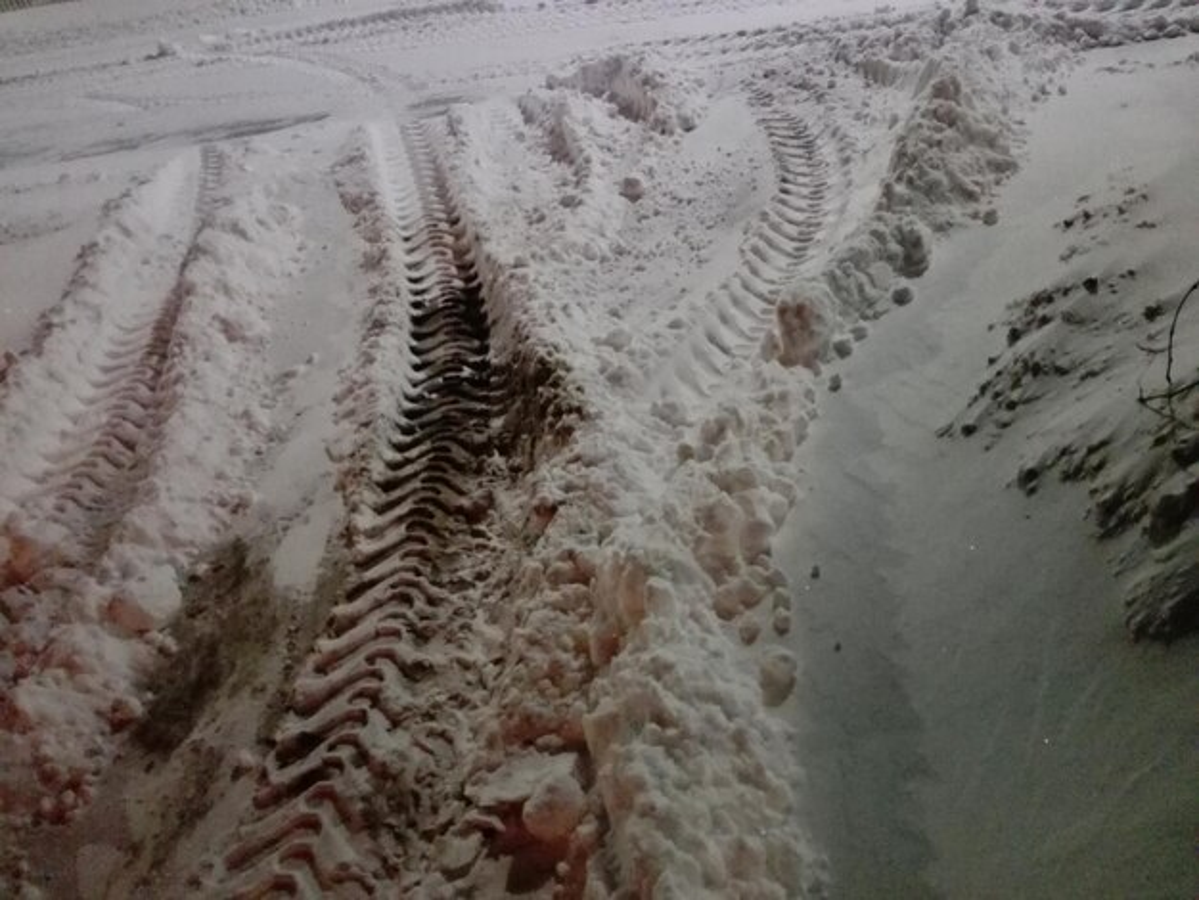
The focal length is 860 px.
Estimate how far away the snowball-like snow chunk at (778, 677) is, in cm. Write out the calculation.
Opposite edges: (778, 647), (778, 706)
Actual size: about 16.1 cm
Size in pixels = 706 - 647 = 59 px
Depth = focal length * actual size / size in pixels = 860 * 16.1 / 59 = 234.7 cm
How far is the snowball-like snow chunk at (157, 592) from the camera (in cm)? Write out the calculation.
Opposite edges: (128, 606), (179, 579)
Actual size: about 22.5 cm
Size in pixels = sqrt((179 - 128)^2 + (606 - 579)^2) = 58 px
Depth = focal length * actual size / size in pixels = 860 * 22.5 / 58 = 333.6 cm
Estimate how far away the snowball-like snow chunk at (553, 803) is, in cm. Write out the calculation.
Opposite edges: (554, 773), (554, 842)
Actual size: about 18.1 cm
Size in pixels = 842 - 773 = 69 px
Depth = focal length * actual size / size in pixels = 860 * 18.1 / 69 = 225.6 cm
